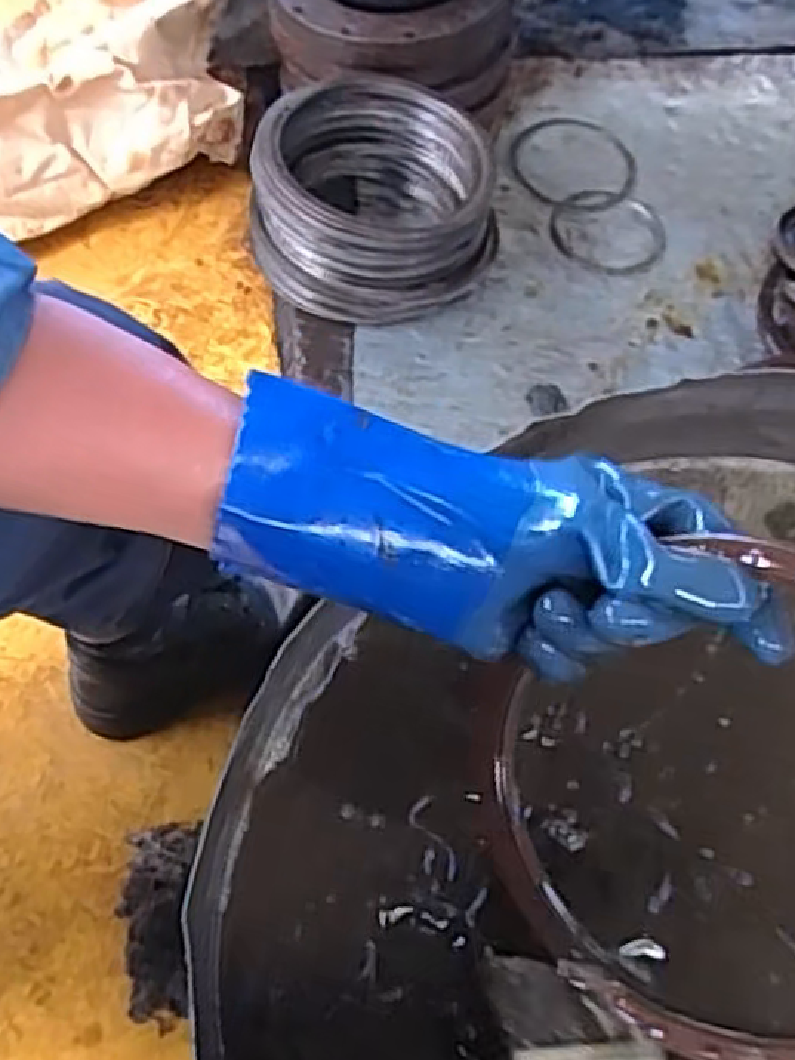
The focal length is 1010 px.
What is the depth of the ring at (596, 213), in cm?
107.7
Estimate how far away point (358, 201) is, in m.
0.927
